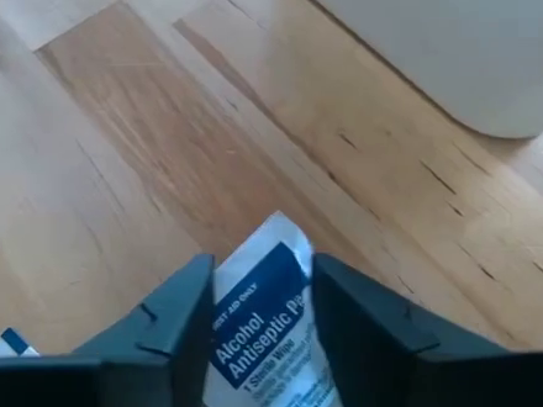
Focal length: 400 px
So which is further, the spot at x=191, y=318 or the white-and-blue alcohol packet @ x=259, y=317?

the white-and-blue alcohol packet @ x=259, y=317

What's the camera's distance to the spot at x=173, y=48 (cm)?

11.2cm

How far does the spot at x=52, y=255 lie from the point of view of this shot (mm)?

88mm

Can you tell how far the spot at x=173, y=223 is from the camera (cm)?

9.5cm

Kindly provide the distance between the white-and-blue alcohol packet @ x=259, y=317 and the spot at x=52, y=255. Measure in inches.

2.0in

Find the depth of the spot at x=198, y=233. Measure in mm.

95mm

